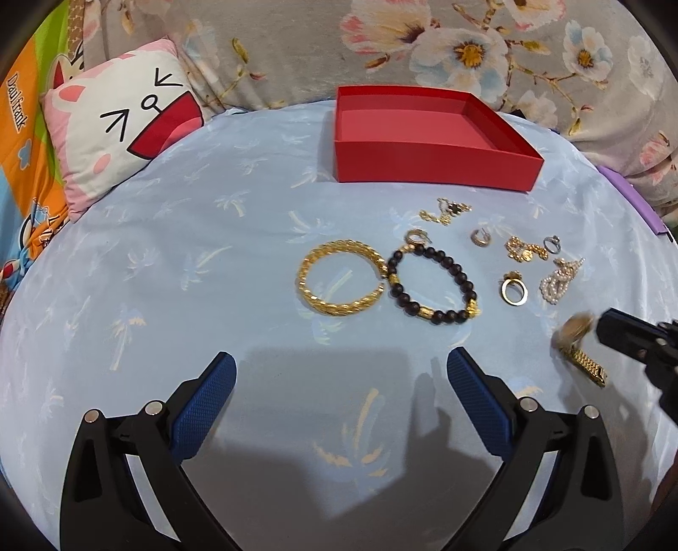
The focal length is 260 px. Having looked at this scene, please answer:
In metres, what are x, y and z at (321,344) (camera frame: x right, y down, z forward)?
(-0.010, 0.039, 0.142)

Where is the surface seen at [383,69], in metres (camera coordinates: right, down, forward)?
(0.093, -0.431, 0.417)

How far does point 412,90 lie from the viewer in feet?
1.168

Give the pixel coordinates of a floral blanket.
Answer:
[466, 51]

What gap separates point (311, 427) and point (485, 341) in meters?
0.111

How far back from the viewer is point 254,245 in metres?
0.199

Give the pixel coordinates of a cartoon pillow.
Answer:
[122,127]

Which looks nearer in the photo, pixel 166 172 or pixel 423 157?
pixel 423 157

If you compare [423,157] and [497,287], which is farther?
[423,157]

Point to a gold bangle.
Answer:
(339, 308)

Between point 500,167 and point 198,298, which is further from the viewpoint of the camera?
point 500,167

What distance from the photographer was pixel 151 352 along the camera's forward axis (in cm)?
13.6

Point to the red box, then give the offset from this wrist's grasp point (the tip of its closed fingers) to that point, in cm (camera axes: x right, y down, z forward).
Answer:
(437, 165), offset (10.0, -14.6, 10.4)

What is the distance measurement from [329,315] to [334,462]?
85 millimetres

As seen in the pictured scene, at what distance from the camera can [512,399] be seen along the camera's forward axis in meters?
0.066

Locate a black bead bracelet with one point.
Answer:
[449, 259]

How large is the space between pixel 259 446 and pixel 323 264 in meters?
0.124

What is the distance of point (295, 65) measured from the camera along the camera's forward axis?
41.6 cm

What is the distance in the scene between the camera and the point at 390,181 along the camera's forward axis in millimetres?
257

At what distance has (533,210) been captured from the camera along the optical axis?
0.229 metres

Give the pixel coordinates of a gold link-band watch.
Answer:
(587,367)

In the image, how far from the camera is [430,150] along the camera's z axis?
221mm

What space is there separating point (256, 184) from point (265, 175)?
0.072 ft
